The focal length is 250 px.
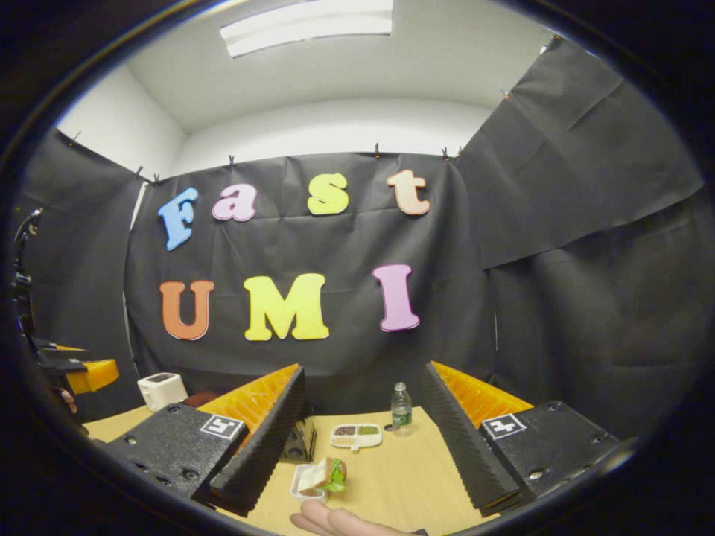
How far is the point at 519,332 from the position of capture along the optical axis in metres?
0.740

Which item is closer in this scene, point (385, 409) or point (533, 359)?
point (533, 359)

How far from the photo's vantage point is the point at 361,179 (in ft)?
3.607

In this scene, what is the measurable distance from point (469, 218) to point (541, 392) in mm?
933

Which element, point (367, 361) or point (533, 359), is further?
point (367, 361)

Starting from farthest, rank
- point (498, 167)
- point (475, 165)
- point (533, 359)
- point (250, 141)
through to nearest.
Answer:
point (250, 141) > point (475, 165) > point (498, 167) > point (533, 359)

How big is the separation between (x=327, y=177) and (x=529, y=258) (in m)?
0.969

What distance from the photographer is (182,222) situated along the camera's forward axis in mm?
964

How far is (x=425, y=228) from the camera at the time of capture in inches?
40.14

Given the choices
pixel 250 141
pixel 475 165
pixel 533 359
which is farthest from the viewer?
pixel 250 141

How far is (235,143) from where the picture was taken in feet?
4.785

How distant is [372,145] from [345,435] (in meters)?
1.505

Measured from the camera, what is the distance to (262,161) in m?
1.071

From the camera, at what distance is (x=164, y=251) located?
92.6 centimetres

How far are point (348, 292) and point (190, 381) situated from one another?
2.942ft

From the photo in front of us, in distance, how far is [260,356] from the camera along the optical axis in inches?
34.02

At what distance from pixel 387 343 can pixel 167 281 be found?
1.082 meters

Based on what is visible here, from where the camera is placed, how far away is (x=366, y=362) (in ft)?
2.888

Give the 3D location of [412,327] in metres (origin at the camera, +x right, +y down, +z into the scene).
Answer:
(0.226, 0.273, 0.929)

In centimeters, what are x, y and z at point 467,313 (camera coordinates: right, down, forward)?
(47.4, 21.9, 93.9)

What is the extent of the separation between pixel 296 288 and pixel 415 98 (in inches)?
88.81

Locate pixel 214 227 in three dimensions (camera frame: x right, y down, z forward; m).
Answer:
(-0.678, -0.222, 0.981)

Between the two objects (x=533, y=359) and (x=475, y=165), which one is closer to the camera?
(x=533, y=359)
